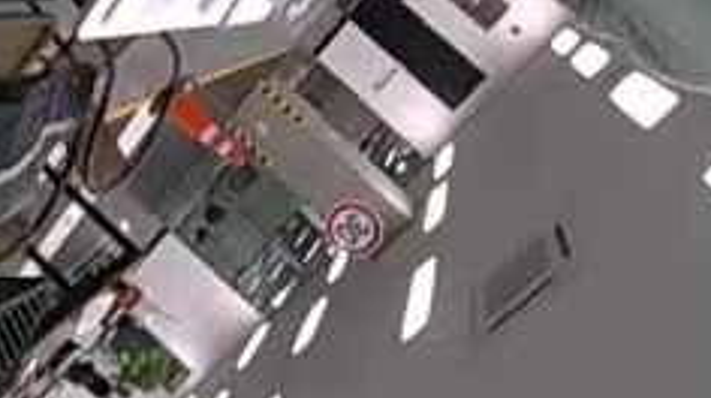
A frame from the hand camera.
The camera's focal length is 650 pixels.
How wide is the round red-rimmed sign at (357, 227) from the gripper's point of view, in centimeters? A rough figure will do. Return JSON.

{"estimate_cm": 42}

